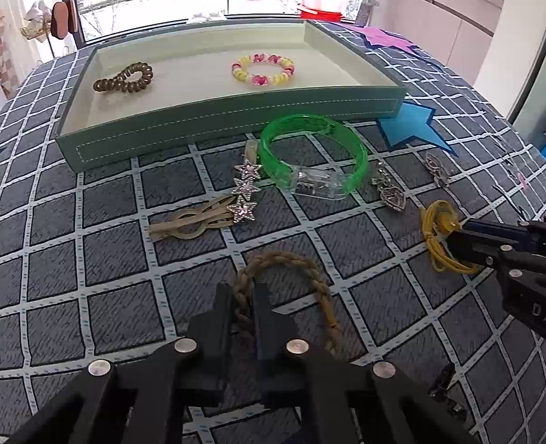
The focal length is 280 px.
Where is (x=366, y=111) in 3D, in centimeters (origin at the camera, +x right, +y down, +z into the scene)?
(8.4, -9.6, 22.2)

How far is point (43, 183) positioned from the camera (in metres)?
0.156

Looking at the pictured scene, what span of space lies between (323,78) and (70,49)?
76.16 inches

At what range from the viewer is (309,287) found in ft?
0.445

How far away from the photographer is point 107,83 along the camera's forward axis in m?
0.205

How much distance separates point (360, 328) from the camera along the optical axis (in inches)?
4.95

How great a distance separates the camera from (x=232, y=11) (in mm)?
1604

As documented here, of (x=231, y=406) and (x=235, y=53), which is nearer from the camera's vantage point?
(x=231, y=406)

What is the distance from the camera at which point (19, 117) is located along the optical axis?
20.6 cm

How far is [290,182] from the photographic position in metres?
0.166

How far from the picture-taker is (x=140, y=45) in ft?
0.861

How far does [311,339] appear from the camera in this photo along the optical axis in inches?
4.75

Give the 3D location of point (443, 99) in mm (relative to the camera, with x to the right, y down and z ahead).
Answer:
(236, -163, 299)

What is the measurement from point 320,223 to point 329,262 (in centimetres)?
2.5

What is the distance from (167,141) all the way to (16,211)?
5.12 inches

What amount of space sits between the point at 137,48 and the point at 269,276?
0.315 m

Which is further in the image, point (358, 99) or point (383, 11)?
point (383, 11)

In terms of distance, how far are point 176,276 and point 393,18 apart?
2.245 meters

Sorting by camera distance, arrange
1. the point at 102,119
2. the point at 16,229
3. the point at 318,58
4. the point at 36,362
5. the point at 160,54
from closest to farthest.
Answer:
the point at 36,362
the point at 16,229
the point at 102,119
the point at 160,54
the point at 318,58

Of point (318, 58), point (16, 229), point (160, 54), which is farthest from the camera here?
point (318, 58)

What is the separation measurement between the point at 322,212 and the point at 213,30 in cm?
28.5

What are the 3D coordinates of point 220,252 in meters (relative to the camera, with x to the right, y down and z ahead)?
(-0.027, 0.016, 0.142)

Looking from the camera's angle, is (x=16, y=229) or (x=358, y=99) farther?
(x=358, y=99)
